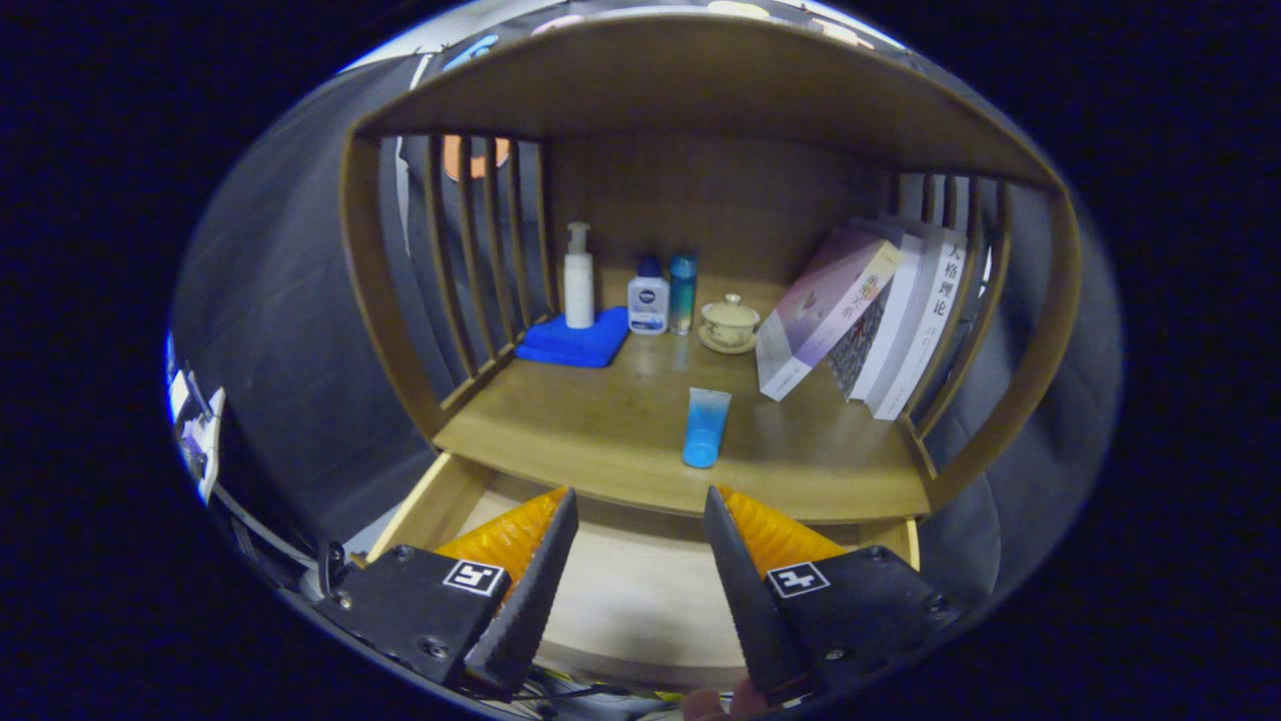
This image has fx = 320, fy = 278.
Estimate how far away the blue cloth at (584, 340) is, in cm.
46.0
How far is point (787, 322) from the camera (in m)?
0.377
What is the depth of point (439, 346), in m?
1.027
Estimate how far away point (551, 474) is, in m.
0.263
